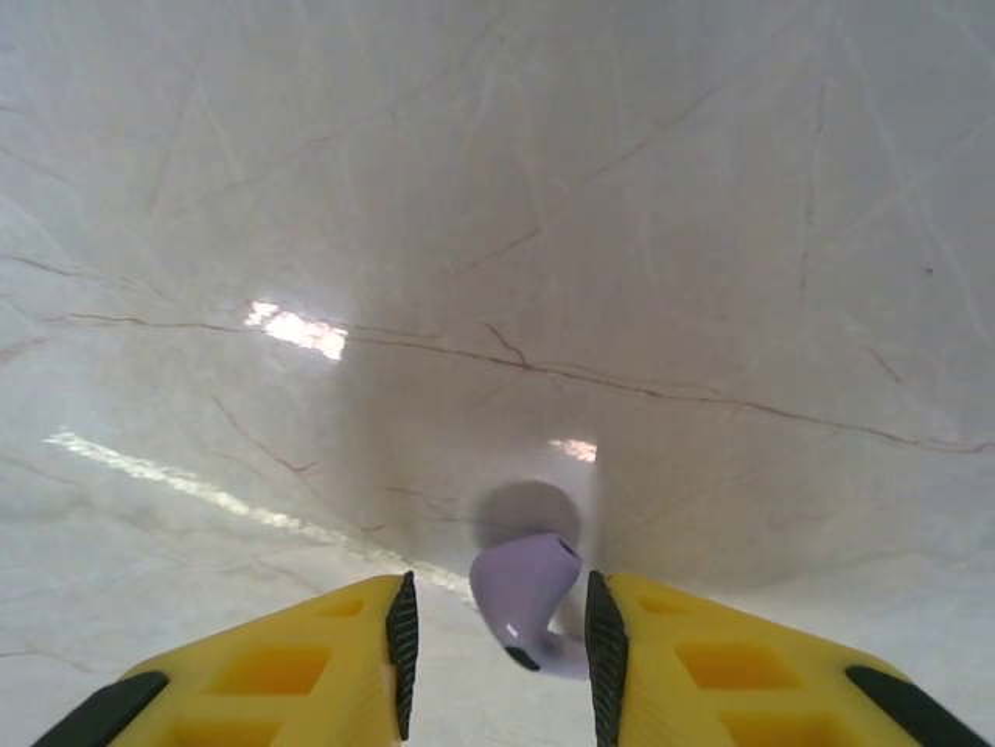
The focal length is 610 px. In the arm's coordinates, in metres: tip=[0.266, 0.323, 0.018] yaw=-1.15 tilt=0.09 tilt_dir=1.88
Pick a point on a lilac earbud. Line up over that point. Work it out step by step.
Lilac earbud: pixel (523, 576)
Where the gripper would land: (499, 606)
Error right in the image ≈ 0.003 m
Error up in the image ≈ 0.007 m
Image right, in the arm's axes = (cos(yaw), sin(yaw)) = (cos(-1.15), sin(-1.15)) = (0.408, -0.913)
Image up, in the arm's axes = (-sin(yaw), cos(yaw)) = (0.913, 0.408)
Move = error right · image right + error up · image up = 0.003 · (0.408, -0.913) + 0.007 · (0.913, 0.408) = (0.008, 0.000) m
New position = tip + move = (0.266, 0.323) + (0.008, 0.000) = (0.274, 0.323) m
Length of the move = √(0.008² + 0.000²) = 0.008 m
Lined up to begin with (within 0.02 m)? 0.008 < 0.02, so yes
